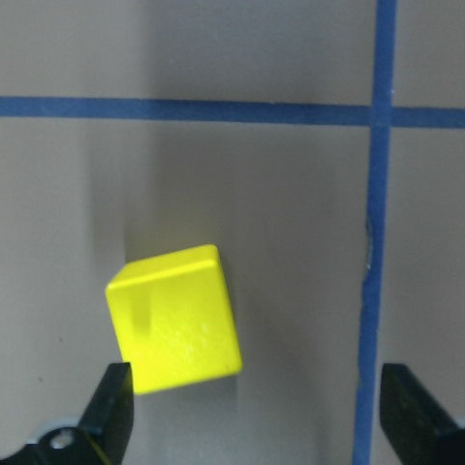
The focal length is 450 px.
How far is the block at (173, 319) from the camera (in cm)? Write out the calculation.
Physical size ≈ 4.9 cm
Opposite edges: (115, 334), (231, 306)
Size in the image = sqrt((231 - 115)^2 + (334 - 306)^2) = 119 px
Depth = focal length * physical size / size in the image = 450 * 4.9 / 119 = 18.5 cm
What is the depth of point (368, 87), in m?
0.221
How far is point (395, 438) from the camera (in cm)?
13.5
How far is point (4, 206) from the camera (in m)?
0.226
